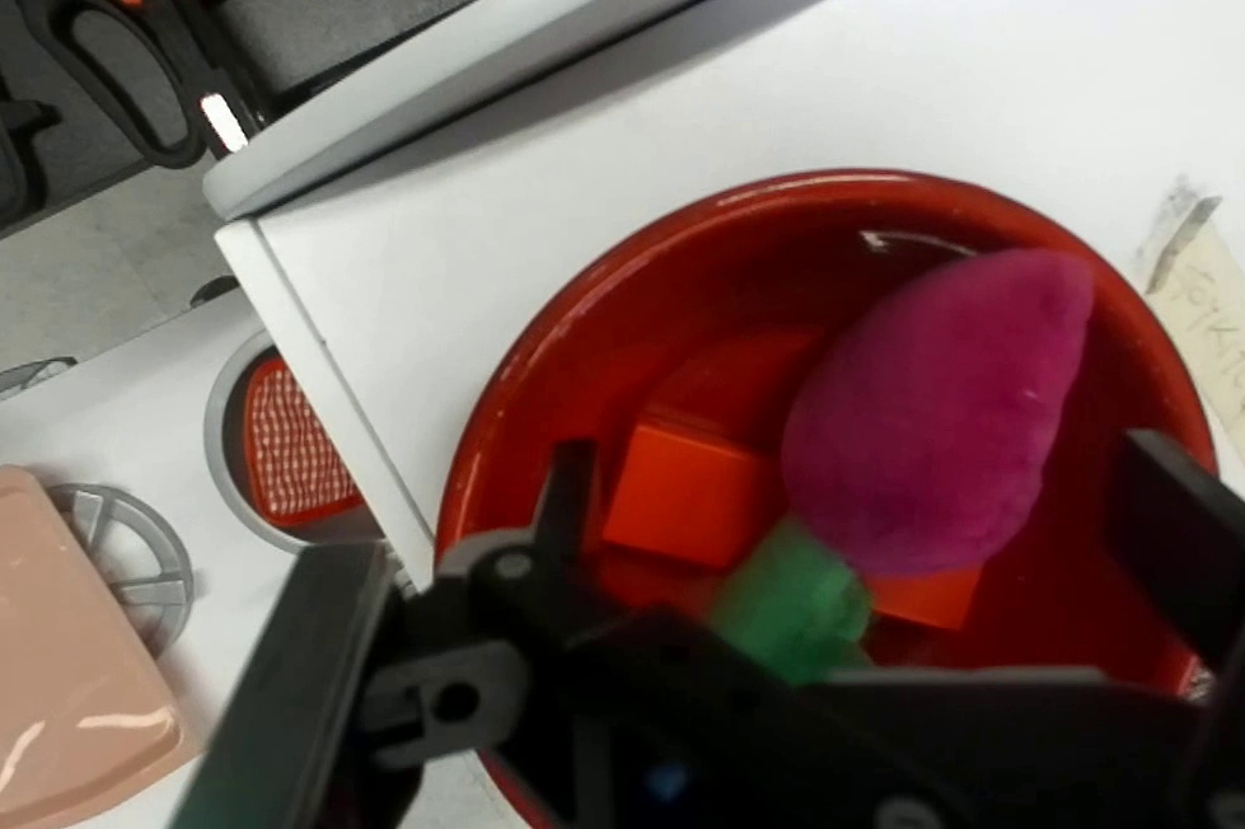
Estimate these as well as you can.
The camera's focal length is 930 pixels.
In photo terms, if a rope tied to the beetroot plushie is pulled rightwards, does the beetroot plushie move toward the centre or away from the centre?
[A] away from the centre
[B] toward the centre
[A] away from the centre
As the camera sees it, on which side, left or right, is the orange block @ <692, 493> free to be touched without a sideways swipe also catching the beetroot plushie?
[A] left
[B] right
[A] left
